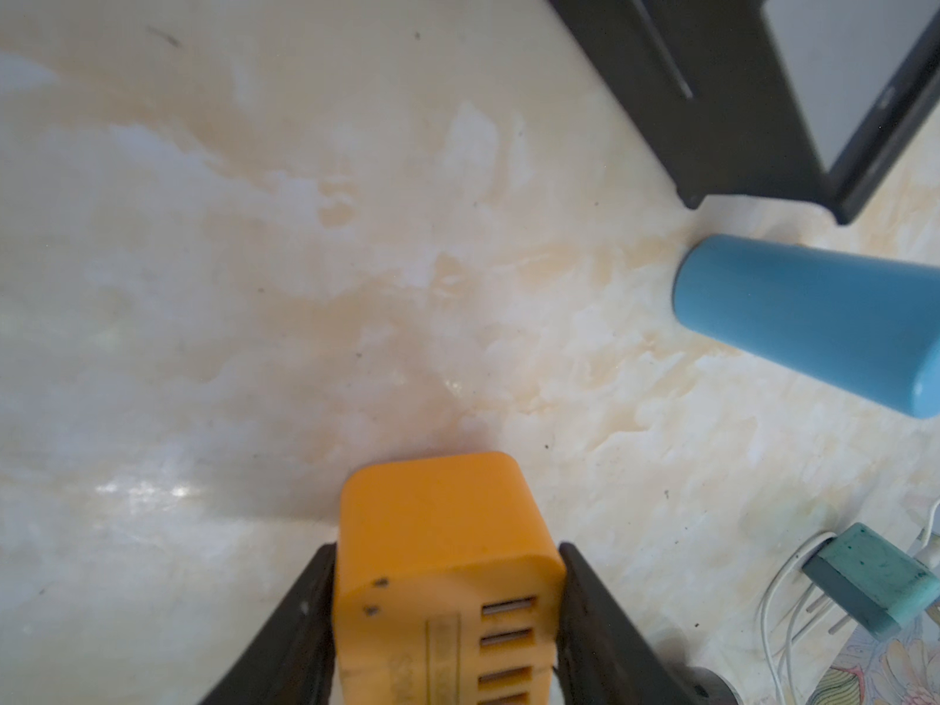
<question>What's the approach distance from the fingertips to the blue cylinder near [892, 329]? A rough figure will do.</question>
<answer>About 10 millimeters</answer>
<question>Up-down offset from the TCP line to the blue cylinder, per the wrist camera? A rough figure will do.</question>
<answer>Up by 54 millimeters</answer>
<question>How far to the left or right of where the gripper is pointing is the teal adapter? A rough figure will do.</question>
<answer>Right by 249 millimeters</answer>
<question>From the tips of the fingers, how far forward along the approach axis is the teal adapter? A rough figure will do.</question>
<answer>About 90 millimeters</answer>
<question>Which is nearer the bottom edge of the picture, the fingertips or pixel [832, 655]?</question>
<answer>Pixel [832, 655]</answer>
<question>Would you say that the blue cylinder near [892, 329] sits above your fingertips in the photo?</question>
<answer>Yes</answer>
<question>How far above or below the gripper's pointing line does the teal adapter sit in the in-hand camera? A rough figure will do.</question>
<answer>Down by 135 millimeters</answer>
